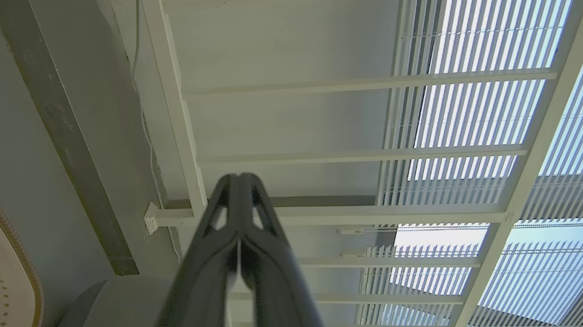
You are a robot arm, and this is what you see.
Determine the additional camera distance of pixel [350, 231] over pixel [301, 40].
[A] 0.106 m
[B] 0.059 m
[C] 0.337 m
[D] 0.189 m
D
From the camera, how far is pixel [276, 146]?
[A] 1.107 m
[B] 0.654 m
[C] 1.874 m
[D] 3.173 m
A
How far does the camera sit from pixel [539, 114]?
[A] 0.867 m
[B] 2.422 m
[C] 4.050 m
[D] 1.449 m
A
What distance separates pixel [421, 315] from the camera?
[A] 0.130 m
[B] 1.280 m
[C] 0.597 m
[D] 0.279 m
B
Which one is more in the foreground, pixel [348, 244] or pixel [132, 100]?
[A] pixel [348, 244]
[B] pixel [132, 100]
B
